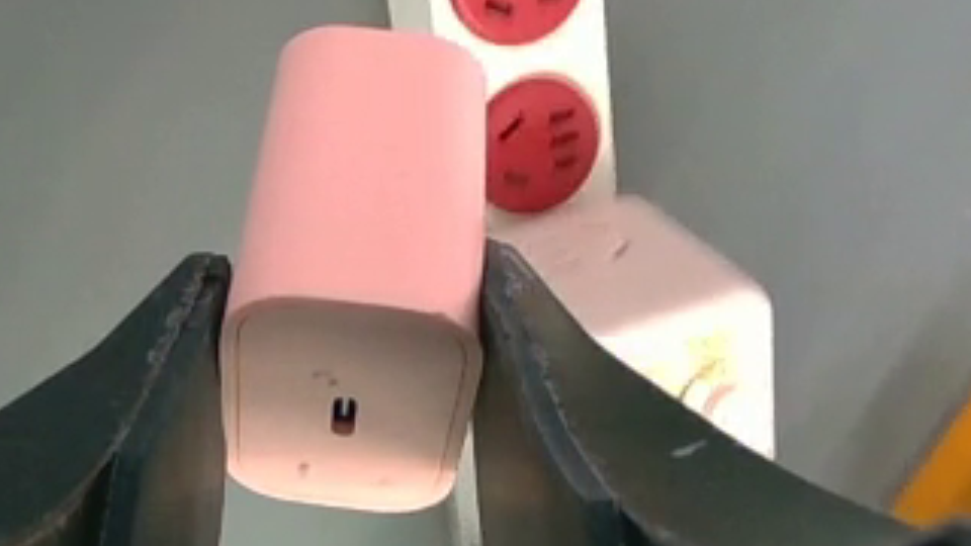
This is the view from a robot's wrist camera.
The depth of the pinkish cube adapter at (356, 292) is 4.7 inches.
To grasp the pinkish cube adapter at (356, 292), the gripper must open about 1.0 inches.
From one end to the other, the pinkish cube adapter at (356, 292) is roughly 2.2 inches.
